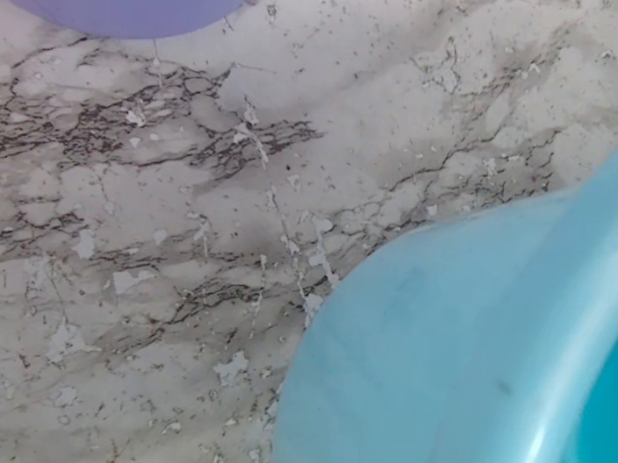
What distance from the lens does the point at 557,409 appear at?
59mm

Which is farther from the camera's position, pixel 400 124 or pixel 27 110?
pixel 400 124

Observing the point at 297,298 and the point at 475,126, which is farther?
the point at 475,126

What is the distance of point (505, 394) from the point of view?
61mm

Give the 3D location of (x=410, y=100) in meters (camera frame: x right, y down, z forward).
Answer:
(0.061, -0.069, 0.340)

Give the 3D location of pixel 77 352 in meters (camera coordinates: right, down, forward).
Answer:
(-0.094, 0.050, 0.271)

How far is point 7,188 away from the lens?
291 millimetres

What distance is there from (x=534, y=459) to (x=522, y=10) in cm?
37.6

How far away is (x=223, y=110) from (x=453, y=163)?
126mm

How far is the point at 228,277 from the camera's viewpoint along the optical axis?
11.45 inches

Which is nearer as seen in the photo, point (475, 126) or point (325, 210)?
point (325, 210)

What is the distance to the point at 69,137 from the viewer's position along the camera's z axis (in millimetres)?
303

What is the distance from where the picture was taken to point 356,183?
31.7 cm

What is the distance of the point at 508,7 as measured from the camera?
1.233 feet

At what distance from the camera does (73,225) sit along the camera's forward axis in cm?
29.0

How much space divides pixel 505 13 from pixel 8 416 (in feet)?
1.105

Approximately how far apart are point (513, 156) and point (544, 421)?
0.992 feet

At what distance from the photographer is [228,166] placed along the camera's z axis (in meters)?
0.310

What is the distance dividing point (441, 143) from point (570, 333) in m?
0.282

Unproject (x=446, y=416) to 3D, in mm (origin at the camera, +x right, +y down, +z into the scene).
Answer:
(17, 21, 68)

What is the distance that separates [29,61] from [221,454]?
19.4 centimetres
